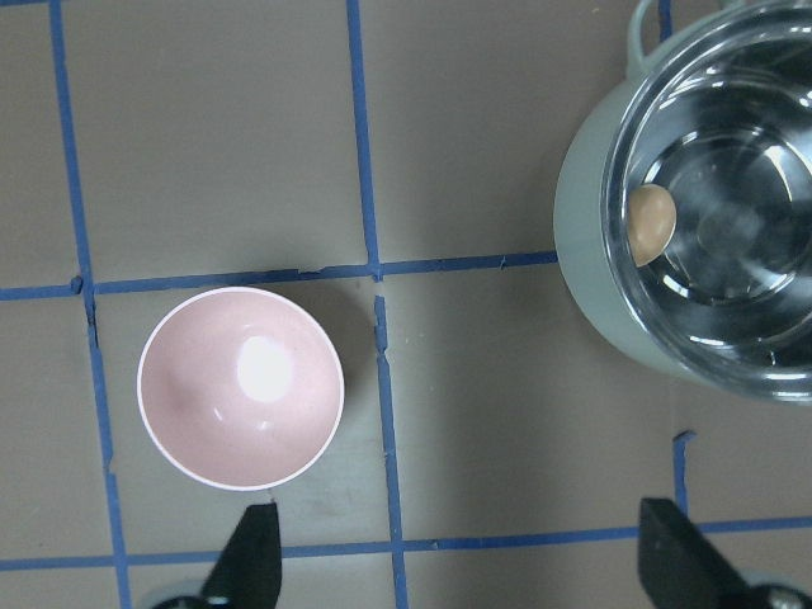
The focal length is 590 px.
Question: Please report the distance between the fingertips and the pink bowl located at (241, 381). (Unit: mm)
Answer: Approximately 366 mm

Question: Quick check: fingertips to the brown egg, along the approach axis, how far? (Unit: mm)
Answer: Approximately 274 mm

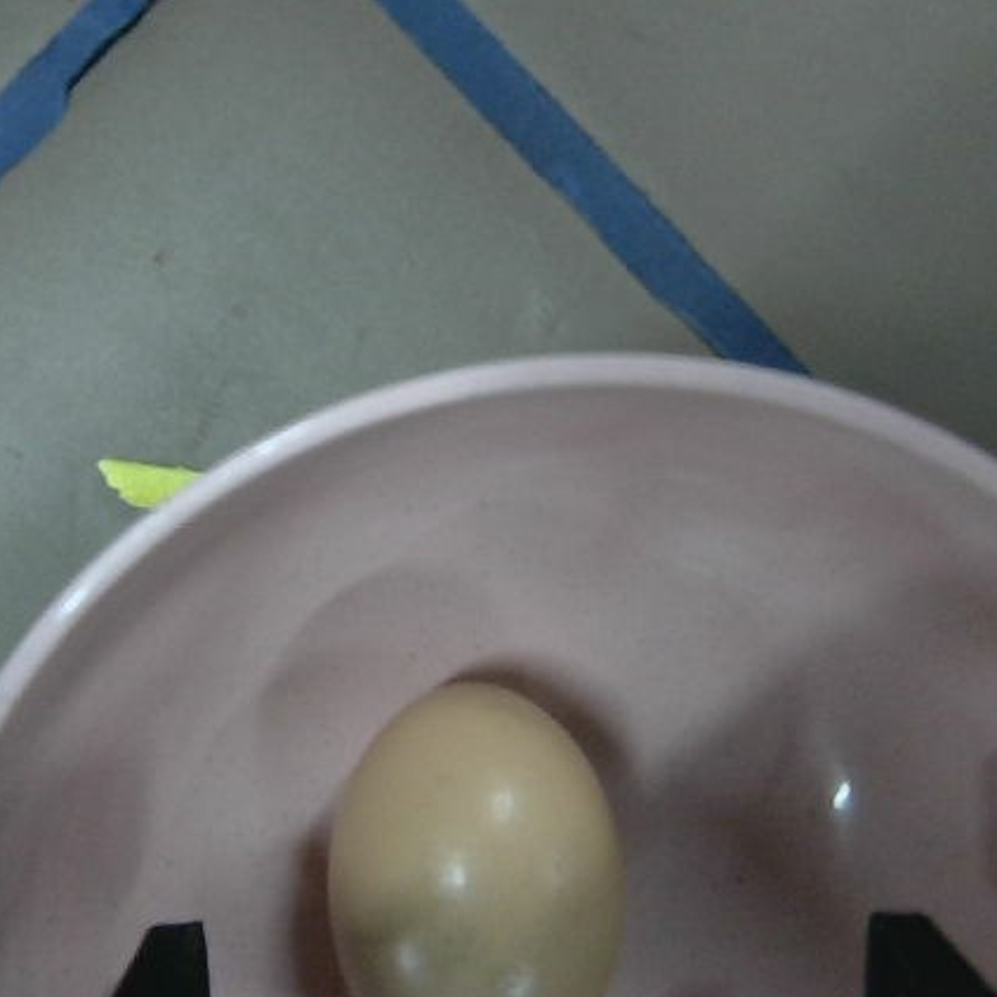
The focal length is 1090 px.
Question: Please report the distance between the fingertips and the pink bowl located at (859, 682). (Unit: mm)
Answer: Approximately 62 mm

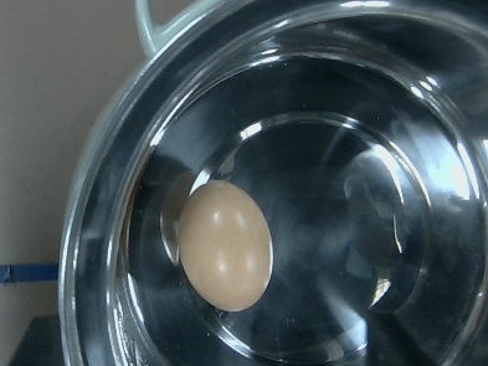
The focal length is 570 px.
Question: Please report the distance between the fingertips and the brown egg. (Unit: mm)
Answer: Approximately 109 mm

